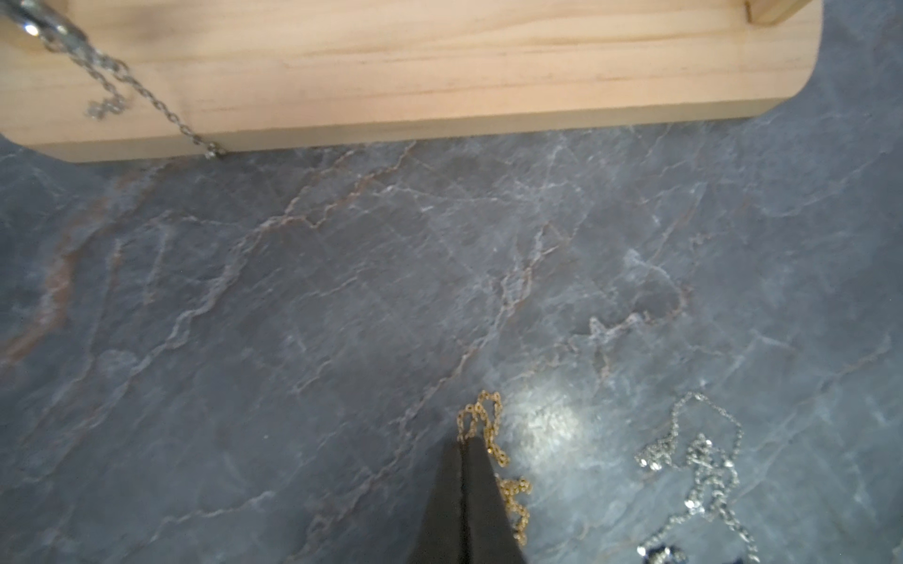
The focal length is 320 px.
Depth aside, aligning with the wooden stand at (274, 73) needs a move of 5.1 cm left and 9.6 cm up.
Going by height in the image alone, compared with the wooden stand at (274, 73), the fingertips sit lower.
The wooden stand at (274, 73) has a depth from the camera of 8.9 cm.
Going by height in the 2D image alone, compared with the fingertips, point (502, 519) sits lower.
